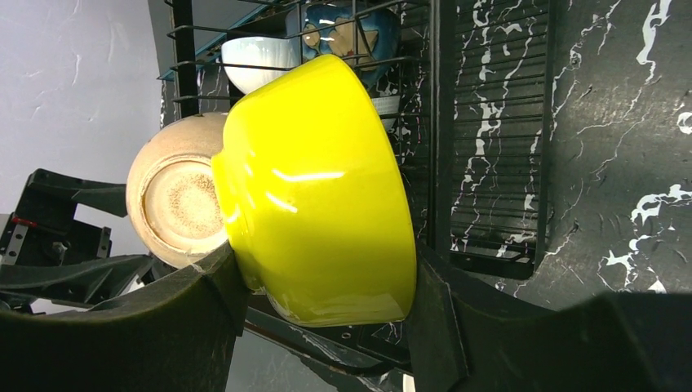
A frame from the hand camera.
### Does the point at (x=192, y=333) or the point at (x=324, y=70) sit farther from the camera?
point at (x=324, y=70)

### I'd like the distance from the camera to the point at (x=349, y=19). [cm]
30

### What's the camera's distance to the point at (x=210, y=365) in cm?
10

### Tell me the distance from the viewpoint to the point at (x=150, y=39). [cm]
75

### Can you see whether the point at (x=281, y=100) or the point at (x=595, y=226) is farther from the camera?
point at (x=595, y=226)

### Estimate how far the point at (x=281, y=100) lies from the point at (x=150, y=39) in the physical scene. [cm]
82

